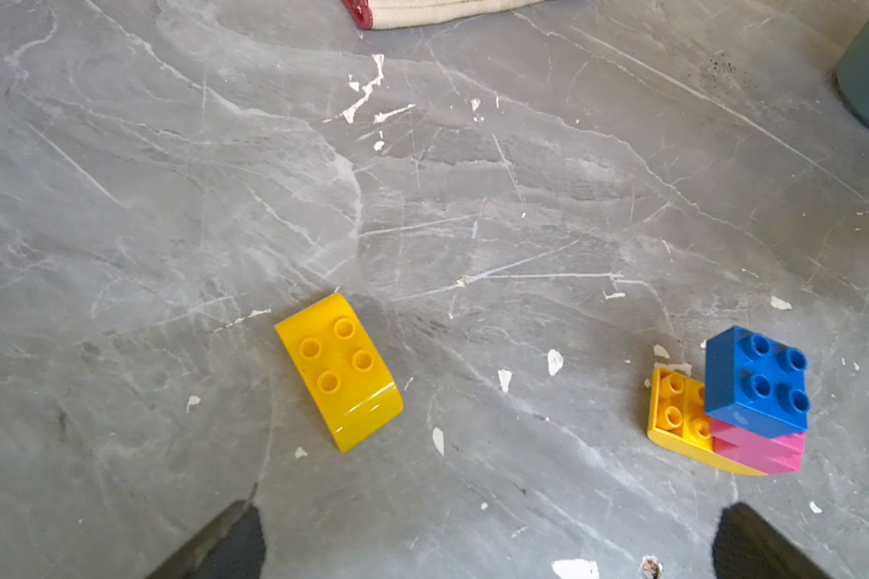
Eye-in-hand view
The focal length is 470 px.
If the blue brick located at [754, 368] rolls and bumps the yellow oblong lego brick located at [345, 374], does the yellow oblong lego brick located at [345, 374] get pushed left or right as the camera sees it?
(A) left
(B) right
A
Pushing the blue brick located at [754, 368] in a straight line until it touches the yellow oblong lego brick located at [345, 374]: which way does the blue brick located at [754, 368] travel in the camera's view, right or left?
(A) left
(B) right
A
